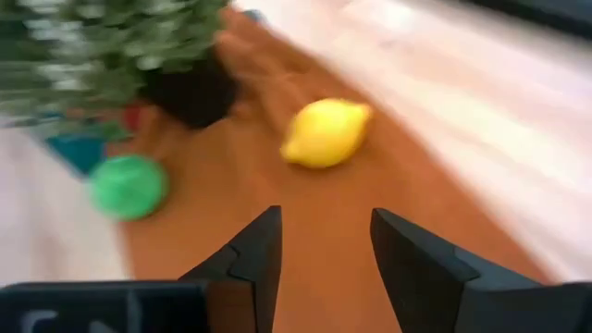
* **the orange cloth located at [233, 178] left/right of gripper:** left
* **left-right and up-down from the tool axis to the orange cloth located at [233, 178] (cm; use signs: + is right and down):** -5.6, 3.1
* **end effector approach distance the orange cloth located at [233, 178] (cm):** 11.5
